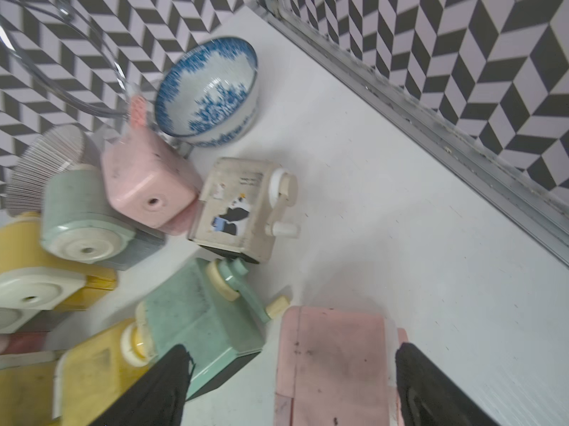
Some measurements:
Operator: Which is closer to the camera if you compare the spot at pixel x=417, y=100 and the pink sharpener at x=334, y=365?
Robot: pink sharpener at x=334, y=365
Operator: I'd like the distance from the camera to the spot at pixel x=202, y=404. [m]
Robot: 0.191
Operator: How far away from the viewer does the spot at pixel x=371, y=392 sit? [m]
Robot: 0.127
Operator: Measure the straight-line distance from the spot at pixel x=202, y=404 to the pink sharpener at x=334, y=365. [m]
Robot: 0.131
Operator: What's the distance to the spot at pixel x=248, y=104 from the camera position? [m]
Robot: 0.252
Operator: distance from the spot at pixel x=371, y=392 to the spot at pixel x=417, y=100? [m]
Robot: 0.265
Operator: How far does the spot at pixel x=159, y=353 lie from the point of view of this shot? [m]
Robot: 0.154
Operator: For this image, determine the depth of the spot at pixel x=511, y=213. [m]
Robot: 0.210
